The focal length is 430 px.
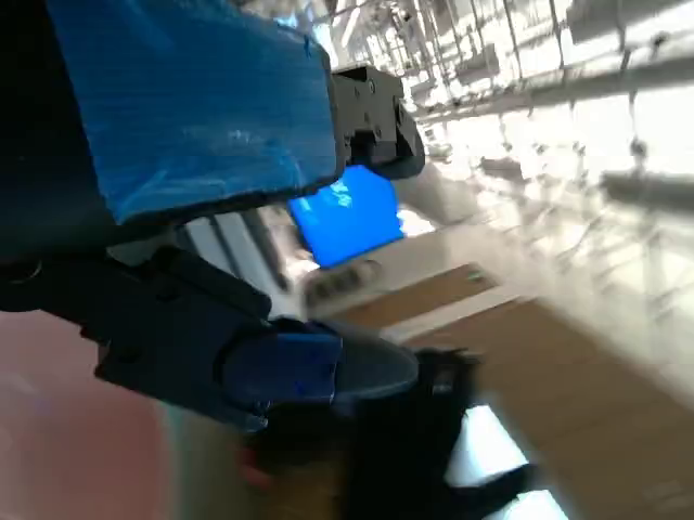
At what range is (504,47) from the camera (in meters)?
3.506

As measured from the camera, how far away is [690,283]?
2.620 meters

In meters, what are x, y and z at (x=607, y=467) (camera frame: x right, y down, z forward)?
(1.261, 0.985, 2.023)

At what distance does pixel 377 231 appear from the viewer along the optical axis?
1471mm

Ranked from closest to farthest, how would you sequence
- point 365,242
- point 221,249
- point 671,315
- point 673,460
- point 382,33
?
point 221,249
point 365,242
point 673,460
point 671,315
point 382,33

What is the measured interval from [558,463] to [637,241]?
1676 millimetres

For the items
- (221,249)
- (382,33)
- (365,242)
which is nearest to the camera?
(221,249)

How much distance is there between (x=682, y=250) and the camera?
2.602m

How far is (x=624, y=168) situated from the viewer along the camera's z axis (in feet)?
9.036

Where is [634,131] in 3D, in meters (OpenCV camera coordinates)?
(1.763, -0.800, 2.564)

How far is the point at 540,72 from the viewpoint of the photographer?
3191 mm

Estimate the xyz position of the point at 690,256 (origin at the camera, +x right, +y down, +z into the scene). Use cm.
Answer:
(209.8, -4.0, 256.2)

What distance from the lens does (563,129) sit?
319.7 centimetres

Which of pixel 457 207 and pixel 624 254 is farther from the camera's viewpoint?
pixel 457 207

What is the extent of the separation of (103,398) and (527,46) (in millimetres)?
3730

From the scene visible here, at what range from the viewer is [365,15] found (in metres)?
4.782

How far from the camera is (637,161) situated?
2.639 metres

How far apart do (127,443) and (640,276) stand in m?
3.481

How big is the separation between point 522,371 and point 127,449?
9.697ft

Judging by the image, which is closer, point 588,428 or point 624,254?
point 588,428

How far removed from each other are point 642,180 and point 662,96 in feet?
1.784

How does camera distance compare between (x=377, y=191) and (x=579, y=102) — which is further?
(x=579, y=102)

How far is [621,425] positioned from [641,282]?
4.087ft
